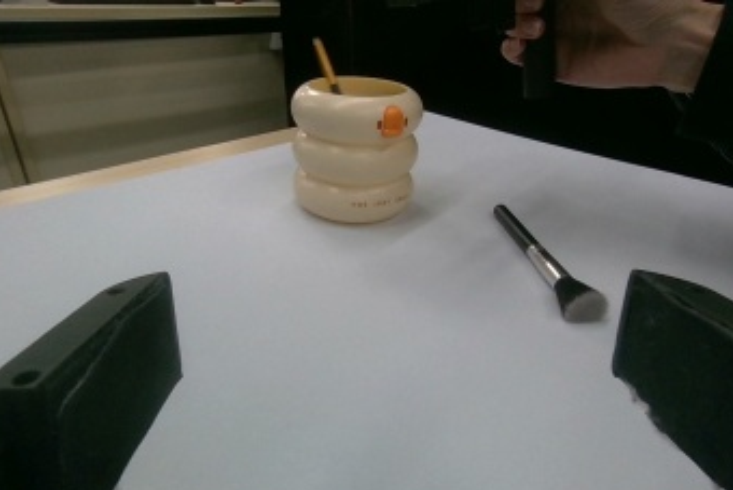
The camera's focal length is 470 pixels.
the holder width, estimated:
0.095 m
